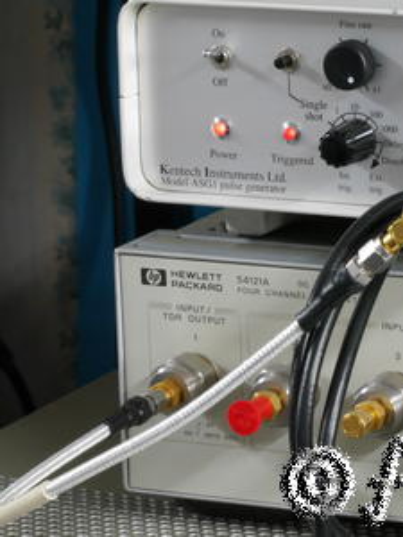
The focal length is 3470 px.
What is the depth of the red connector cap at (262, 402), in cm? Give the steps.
Endpoints: (289, 371), (231, 430)
Actual size ≈ 2.8 cm
Size in the image = sqrt((289 - 231)^2 + (430 - 371)^2) = 83 px
Depth = focal length * actual size / size in the image = 3470 * 2.8 / 83 = 117.1 cm
